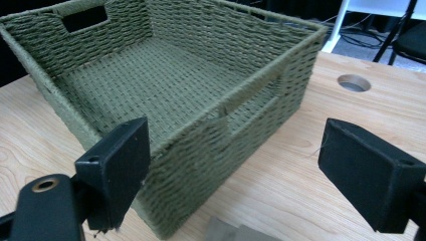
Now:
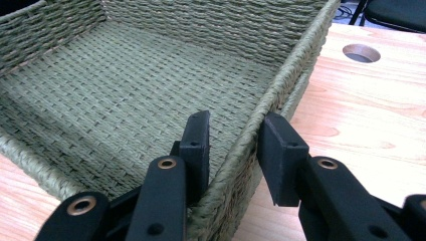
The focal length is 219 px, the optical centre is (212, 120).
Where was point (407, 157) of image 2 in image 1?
hidden
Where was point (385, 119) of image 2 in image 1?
hidden
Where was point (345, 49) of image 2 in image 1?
[341, 78]
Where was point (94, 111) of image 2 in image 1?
[126, 105]
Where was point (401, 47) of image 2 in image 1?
[393, 81]
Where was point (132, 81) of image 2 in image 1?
[158, 86]
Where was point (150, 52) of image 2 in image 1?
[178, 65]
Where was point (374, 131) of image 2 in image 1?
hidden
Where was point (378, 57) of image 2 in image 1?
[368, 88]
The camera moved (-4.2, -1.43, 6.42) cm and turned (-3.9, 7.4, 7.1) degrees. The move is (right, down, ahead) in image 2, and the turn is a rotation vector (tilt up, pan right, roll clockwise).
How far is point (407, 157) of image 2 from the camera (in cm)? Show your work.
Match in image 1: hidden, so can't triangulate
Depth by eye ≈ 20.6 cm
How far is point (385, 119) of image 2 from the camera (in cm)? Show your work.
Match in image 1: hidden, so can't triangulate
Depth by eye ≈ 23.6 cm
